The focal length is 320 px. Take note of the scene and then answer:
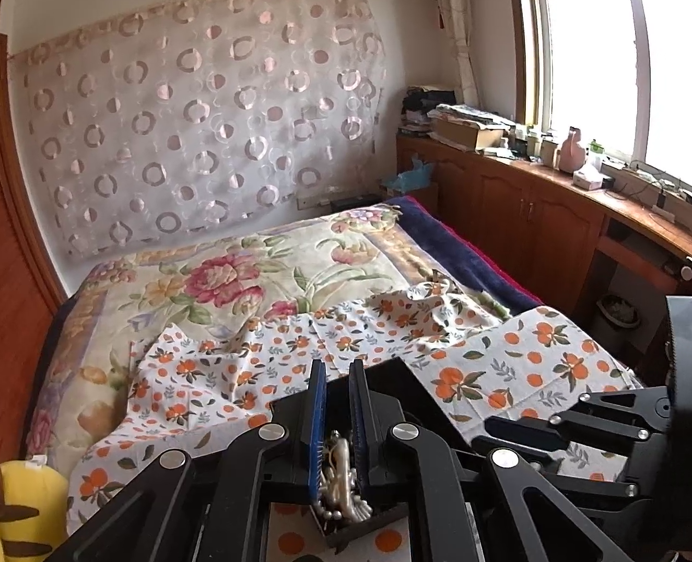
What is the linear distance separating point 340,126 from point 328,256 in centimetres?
119.2

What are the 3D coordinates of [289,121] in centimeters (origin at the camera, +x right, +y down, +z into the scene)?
(-34.0, -97.1, 176.3)

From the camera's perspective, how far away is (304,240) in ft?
3.94

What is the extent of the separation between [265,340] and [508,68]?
1978mm

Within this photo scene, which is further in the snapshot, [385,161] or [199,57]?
[385,161]

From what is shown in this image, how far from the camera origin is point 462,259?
1050 mm

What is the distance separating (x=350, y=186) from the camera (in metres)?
2.10

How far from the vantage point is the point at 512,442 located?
0.525 feet

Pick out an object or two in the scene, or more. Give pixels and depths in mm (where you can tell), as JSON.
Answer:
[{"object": "orange-print cloth", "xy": [522, 352], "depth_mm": 352}, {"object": "pearl necklace", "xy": [344, 477]}, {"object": "black box", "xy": [408, 383], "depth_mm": 278}]

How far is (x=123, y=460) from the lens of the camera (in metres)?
0.24

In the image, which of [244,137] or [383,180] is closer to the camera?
[244,137]

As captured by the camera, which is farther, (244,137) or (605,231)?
(244,137)

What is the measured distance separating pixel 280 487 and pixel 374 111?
2.19 meters

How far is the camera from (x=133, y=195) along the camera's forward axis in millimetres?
1569

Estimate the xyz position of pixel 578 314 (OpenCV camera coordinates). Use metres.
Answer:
(1.088, 0.145, 1.208)

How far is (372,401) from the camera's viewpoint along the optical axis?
0.09 metres

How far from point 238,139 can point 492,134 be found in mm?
1439

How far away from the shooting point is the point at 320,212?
212.3 cm
